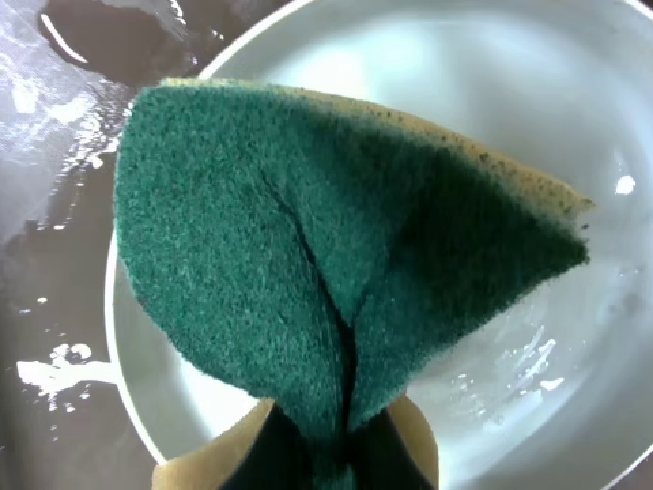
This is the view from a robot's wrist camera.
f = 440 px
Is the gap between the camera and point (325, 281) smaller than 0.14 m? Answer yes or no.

Yes.

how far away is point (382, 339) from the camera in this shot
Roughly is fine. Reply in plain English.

0.07 m.

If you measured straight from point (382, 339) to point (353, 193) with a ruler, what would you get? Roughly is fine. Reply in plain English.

I get 0.02 m.

